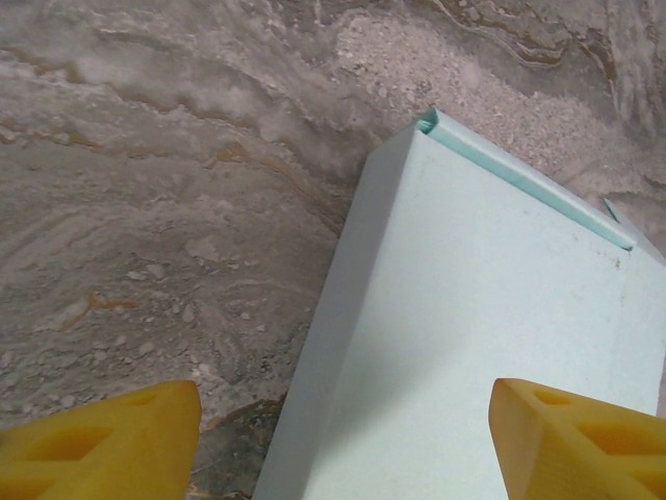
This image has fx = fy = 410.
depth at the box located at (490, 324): 5 inches
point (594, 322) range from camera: 6 inches
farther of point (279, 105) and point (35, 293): point (279, 105)
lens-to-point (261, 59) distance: 6 inches
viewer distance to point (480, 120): 7 inches
